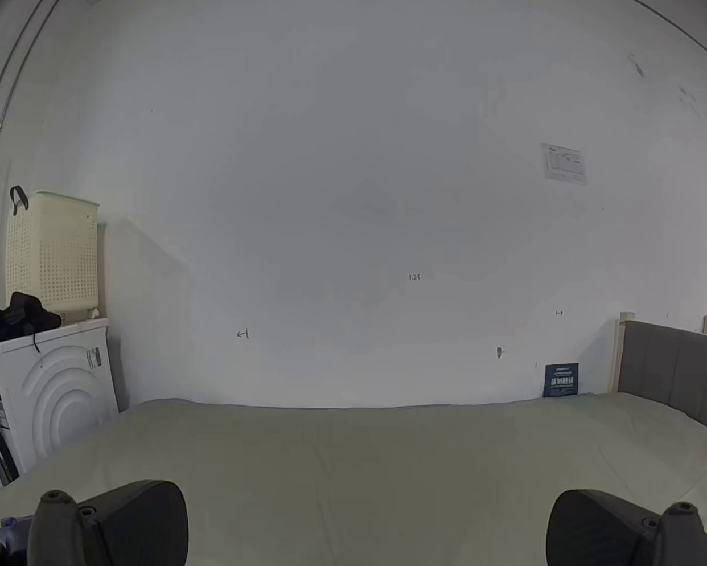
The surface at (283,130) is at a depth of 118.7 cm.
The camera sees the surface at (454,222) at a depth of 115.8 cm.
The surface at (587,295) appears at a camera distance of 112.9 cm.
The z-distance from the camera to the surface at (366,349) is 115.4 cm.
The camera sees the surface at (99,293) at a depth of 120.7 cm.
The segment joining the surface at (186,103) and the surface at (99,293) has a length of 93.0 cm.
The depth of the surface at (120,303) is 120.1 cm.
